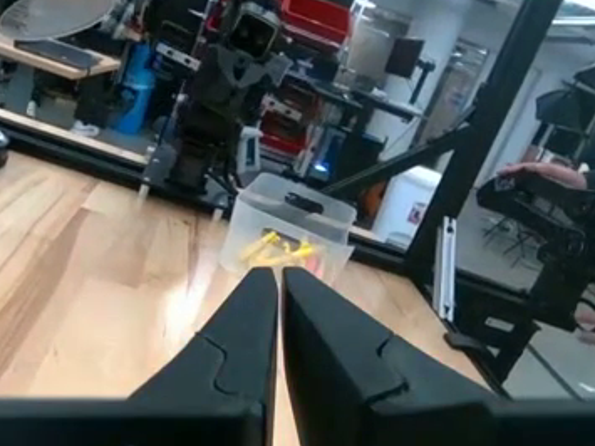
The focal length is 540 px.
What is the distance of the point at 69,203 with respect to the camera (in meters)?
0.605

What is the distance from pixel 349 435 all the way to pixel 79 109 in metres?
2.144

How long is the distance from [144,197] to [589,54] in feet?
17.445

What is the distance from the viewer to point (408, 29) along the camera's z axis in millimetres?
4794

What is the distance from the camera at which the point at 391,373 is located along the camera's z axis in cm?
6.7

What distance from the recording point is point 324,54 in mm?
4352

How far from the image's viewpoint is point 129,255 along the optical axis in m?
0.549

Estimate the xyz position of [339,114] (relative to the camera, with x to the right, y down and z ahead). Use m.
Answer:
(0.309, -0.831, 4.207)

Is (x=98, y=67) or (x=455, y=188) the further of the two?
(x=98, y=67)

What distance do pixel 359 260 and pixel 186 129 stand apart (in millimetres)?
320

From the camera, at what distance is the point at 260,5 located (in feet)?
2.025

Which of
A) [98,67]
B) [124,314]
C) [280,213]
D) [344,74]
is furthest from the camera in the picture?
[344,74]

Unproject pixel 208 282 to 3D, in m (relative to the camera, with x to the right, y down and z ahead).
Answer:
(-0.094, 0.062, 0.564)

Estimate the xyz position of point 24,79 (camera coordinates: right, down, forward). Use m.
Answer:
(-1.159, -0.608, 2.157)

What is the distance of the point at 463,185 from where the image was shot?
2.600ft

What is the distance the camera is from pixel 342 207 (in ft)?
2.475

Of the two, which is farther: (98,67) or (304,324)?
(98,67)

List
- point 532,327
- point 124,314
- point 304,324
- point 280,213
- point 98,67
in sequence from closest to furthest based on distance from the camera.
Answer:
point 304,324, point 124,314, point 280,213, point 532,327, point 98,67

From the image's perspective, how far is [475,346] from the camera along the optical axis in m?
0.672

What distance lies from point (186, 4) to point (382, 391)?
170.36 inches

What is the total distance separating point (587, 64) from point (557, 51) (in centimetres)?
27.6

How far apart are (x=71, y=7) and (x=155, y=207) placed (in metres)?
0.270

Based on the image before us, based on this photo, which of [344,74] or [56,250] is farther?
[344,74]
